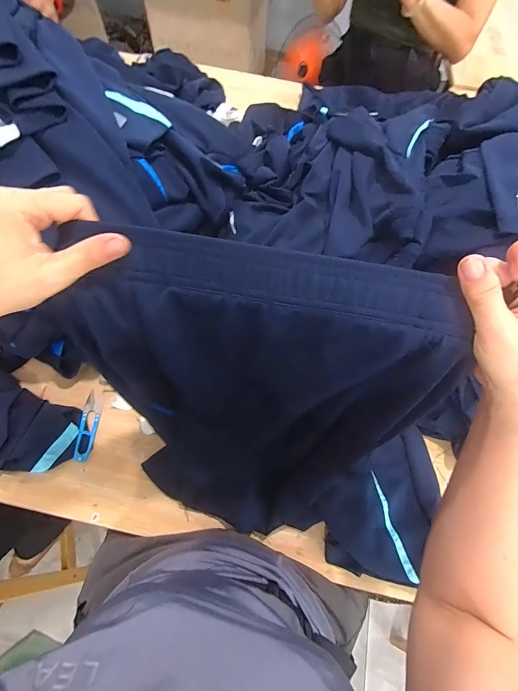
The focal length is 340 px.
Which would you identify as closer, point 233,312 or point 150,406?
point 233,312

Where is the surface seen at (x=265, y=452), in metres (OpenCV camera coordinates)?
(0.009, 0.143, 0.448)

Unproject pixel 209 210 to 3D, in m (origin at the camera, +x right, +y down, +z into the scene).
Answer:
(-0.086, -0.236, 0.585)

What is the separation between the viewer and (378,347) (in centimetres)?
26.4

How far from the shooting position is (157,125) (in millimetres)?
533

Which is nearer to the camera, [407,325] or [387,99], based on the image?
[407,325]

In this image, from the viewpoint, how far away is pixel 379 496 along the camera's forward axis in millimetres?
512

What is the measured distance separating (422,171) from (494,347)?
0.45m

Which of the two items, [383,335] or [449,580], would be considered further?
[449,580]

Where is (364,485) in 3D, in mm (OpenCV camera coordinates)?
(164, 217, 520)

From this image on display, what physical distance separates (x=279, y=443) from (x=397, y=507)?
23.7 cm

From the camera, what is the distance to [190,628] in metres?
0.23

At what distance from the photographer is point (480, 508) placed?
0.904 feet

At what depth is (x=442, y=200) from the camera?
20.12 inches

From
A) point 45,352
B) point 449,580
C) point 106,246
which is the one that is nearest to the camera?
point 106,246

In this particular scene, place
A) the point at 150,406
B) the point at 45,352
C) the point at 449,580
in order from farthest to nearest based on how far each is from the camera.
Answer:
the point at 45,352 > the point at 150,406 > the point at 449,580

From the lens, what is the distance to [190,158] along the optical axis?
0.55 meters

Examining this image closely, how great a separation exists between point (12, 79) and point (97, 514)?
0.59m

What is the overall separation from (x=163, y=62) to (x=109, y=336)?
87.4 centimetres

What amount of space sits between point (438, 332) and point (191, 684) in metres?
0.28

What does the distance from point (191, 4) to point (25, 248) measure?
200.1 centimetres

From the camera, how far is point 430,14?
2.536ft

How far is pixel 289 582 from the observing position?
16.38 inches
